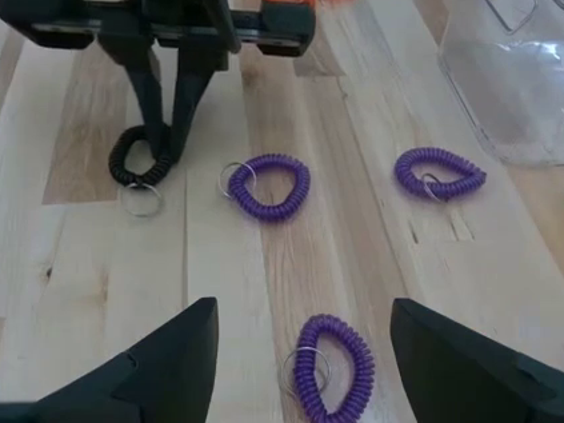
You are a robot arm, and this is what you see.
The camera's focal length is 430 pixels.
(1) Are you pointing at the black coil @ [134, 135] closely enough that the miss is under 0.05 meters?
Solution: No
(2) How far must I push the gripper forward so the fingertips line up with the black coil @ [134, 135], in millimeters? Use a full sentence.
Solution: The forward offset of the black coil @ [134, 135] from the gripper's fingertips along the approach axis is 199 millimeters.
